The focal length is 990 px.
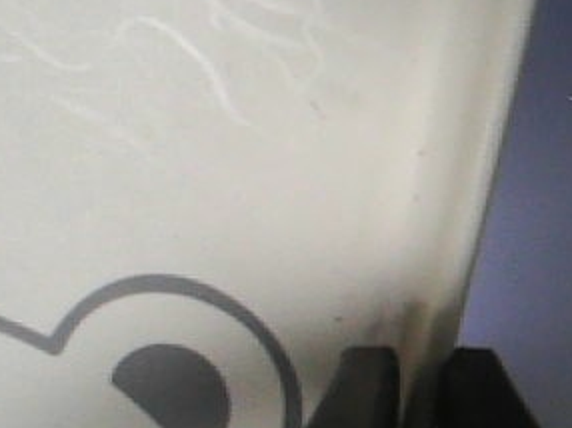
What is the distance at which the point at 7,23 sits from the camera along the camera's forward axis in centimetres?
13.5

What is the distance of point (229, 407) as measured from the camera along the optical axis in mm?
135

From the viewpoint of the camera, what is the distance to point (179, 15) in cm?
13.1

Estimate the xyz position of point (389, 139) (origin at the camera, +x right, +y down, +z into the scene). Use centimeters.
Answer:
(1.3, -1.0, 12.9)

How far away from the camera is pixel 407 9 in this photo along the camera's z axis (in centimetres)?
12.7

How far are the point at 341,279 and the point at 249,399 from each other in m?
0.020

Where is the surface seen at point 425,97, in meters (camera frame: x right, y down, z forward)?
(0.018, -0.015, 0.128)

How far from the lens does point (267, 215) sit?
0.430 feet

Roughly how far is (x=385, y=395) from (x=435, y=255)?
0.031 m

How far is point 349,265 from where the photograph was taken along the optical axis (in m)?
0.131

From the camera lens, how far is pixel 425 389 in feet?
0.396

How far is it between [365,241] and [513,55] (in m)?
0.031

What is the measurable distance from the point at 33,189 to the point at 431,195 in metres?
0.052

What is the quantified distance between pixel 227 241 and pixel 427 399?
0.033 meters

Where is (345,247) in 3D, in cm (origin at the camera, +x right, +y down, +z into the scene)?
(0.8, 0.4, 13.1)

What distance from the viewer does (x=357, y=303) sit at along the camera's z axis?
130mm

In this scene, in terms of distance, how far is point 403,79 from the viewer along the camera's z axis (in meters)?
0.128
